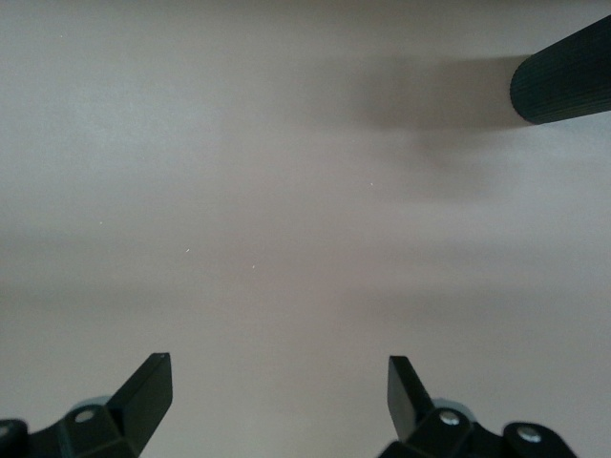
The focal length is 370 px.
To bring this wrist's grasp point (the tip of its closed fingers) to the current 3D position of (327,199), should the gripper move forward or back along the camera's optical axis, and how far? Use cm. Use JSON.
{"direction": "forward", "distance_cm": 36.6}

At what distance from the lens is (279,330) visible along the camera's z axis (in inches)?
22.14

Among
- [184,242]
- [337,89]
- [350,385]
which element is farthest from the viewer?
[350,385]

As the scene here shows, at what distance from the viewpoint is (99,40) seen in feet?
1.603

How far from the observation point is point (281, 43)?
493mm

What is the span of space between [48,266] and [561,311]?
0.778m

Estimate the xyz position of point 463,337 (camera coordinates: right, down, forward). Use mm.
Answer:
(241, 165, 569)

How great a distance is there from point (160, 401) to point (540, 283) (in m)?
0.584

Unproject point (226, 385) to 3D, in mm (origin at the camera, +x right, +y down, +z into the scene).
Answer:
(-127, 244, 577)

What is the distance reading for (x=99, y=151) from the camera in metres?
0.513

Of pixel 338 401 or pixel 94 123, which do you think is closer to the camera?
pixel 94 123

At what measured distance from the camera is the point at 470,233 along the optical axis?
0.541 meters

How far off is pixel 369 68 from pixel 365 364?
0.435m

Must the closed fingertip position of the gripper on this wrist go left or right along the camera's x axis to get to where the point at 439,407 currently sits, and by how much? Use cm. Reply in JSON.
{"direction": "right", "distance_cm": 5.0}

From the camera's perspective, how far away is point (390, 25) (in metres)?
0.491

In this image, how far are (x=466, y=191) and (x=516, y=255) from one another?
127 millimetres

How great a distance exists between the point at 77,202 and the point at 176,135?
0.173 meters

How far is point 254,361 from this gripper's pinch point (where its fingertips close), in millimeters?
437

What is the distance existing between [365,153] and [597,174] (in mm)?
340

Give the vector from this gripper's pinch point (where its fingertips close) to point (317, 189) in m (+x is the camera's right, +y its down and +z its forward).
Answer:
(0.024, -0.118, 0.363)

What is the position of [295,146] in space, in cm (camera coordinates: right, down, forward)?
(-1.7, -11.7, 51.6)

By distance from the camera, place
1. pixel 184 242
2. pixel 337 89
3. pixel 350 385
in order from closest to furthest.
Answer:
pixel 337 89
pixel 184 242
pixel 350 385

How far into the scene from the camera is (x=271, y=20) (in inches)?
19.21

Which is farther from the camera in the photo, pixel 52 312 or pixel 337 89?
pixel 52 312

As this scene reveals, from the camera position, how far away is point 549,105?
0.439m

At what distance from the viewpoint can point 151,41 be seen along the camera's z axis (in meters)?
0.490
